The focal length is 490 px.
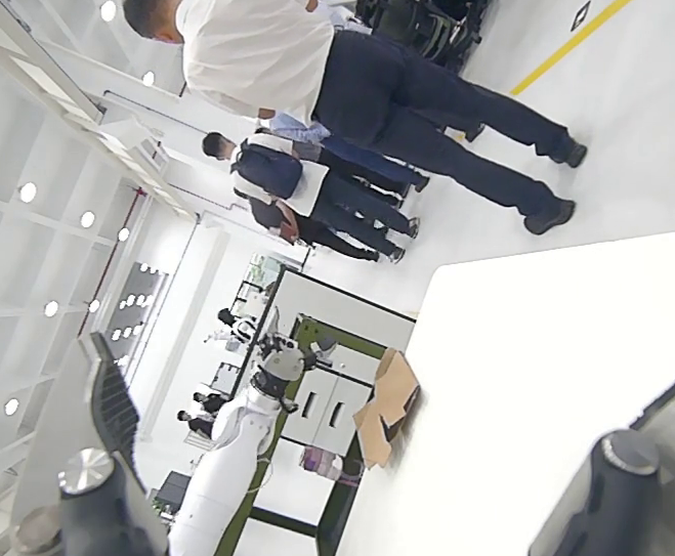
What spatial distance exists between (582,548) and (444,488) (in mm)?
537

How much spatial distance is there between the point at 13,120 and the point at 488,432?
619.6 centimetres

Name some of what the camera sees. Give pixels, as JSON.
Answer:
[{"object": "carton", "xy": [391, 408]}]

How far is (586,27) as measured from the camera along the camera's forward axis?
2.170 meters

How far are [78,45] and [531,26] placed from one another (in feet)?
15.453

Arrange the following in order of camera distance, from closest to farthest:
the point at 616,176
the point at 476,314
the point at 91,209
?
the point at 476,314 → the point at 616,176 → the point at 91,209

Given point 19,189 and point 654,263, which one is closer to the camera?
point 654,263

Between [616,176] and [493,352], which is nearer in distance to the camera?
[493,352]

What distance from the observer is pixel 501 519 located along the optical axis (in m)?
0.428

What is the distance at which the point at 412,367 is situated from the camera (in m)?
0.792

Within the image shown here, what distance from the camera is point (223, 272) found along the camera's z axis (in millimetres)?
6076

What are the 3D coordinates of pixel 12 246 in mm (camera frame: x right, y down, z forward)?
(-3707, -366, 5735)

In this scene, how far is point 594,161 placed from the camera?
5.490 ft

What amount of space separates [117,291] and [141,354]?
0.921 meters

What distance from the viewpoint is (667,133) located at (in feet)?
4.436

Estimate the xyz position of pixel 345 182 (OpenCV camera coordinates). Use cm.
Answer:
(5.2, -67.6, 347.5)

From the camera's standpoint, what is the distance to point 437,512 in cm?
54.3

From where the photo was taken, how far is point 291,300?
1886mm
